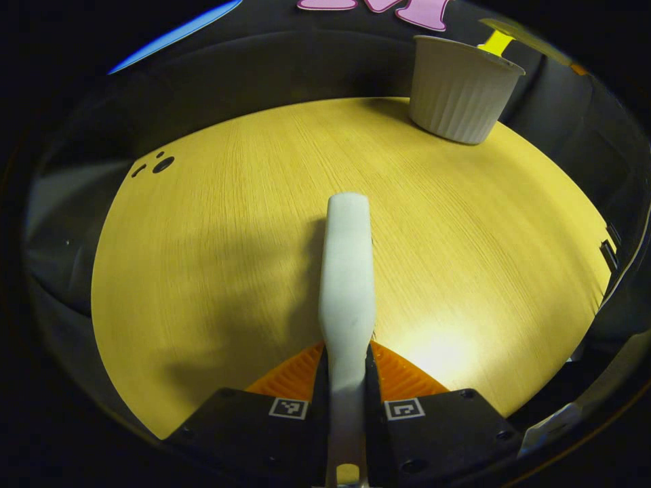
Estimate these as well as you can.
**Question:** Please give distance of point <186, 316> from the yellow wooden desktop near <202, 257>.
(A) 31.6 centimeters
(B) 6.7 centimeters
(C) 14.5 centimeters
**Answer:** (B) 6.7 centimeters

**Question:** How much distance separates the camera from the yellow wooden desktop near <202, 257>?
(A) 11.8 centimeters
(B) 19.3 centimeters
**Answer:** (B) 19.3 centimeters

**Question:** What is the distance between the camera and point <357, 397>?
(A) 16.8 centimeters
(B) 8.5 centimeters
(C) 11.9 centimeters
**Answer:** (B) 8.5 centimeters

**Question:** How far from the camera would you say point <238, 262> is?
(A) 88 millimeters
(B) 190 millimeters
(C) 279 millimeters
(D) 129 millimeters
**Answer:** (B) 190 millimeters

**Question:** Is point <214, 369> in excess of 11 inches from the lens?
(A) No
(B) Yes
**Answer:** (A) No

